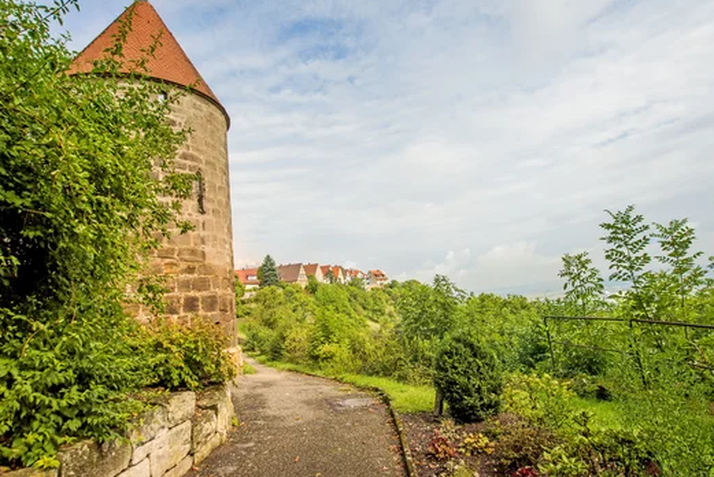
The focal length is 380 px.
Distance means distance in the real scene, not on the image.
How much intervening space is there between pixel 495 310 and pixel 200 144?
10.1 meters

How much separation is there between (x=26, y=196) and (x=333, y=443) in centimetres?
497

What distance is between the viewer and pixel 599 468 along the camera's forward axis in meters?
3.73

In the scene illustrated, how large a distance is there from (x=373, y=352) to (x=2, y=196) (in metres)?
10.8

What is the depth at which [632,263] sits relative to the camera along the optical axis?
4.31 m

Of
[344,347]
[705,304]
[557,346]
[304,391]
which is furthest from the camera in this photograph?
[344,347]

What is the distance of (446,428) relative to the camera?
218 inches

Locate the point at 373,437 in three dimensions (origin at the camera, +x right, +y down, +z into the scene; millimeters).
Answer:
(271, 3133, 6027)

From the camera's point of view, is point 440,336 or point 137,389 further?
point 440,336

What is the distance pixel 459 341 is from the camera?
671cm

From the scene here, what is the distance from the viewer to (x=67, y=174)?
2869 mm

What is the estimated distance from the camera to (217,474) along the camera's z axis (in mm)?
4922

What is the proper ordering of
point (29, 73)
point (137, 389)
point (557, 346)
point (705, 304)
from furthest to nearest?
point (557, 346)
point (137, 389)
point (705, 304)
point (29, 73)

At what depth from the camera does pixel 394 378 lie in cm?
1067

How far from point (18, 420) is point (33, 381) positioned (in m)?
0.37

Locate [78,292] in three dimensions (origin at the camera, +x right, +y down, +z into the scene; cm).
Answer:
(-242, 47, 346)

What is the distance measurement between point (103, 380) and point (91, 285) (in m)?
0.92

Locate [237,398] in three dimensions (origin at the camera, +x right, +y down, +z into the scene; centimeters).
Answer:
(-275, 371, 905)

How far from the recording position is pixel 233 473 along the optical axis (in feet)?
16.3

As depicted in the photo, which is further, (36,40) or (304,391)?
(304,391)

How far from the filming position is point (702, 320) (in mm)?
4031

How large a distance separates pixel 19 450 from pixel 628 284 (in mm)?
5849
